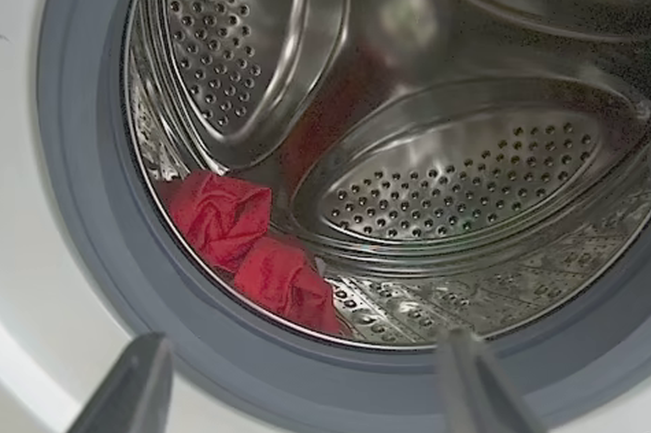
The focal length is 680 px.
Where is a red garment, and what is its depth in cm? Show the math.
Location: (276, 284)
Opposite edges: (243, 259), (333, 303)
Size in the image = √((333 - 243)² + (303 - 259)²) = 100 px
True size ≈ 7.8 cm
Distance from the camera = focal length · true size / size in the image = 680 · 7.8 / 100 = 53.0 cm
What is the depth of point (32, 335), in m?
0.399
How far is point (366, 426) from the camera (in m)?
0.397
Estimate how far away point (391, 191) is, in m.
0.735
